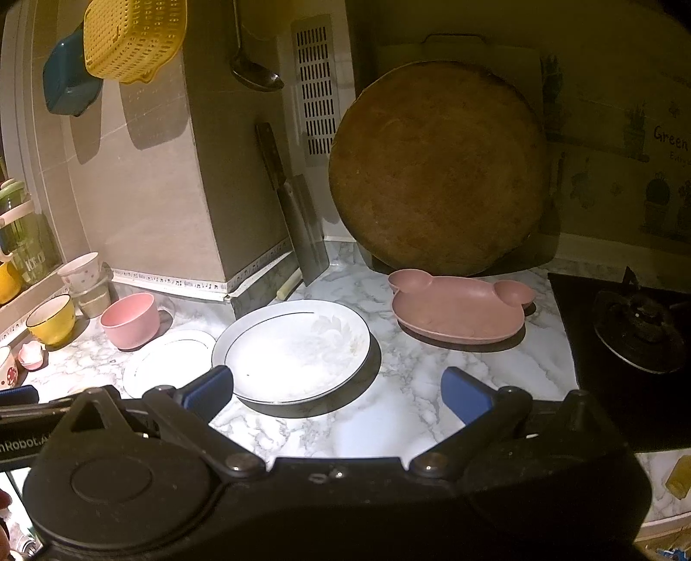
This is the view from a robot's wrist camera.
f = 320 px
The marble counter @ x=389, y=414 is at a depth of 0.324m.
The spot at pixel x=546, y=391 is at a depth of 0.310m.
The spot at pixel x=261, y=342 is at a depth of 0.442m.
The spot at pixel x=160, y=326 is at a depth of 0.514m.
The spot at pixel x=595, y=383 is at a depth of 0.290m.
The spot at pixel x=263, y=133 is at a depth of 0.470m.
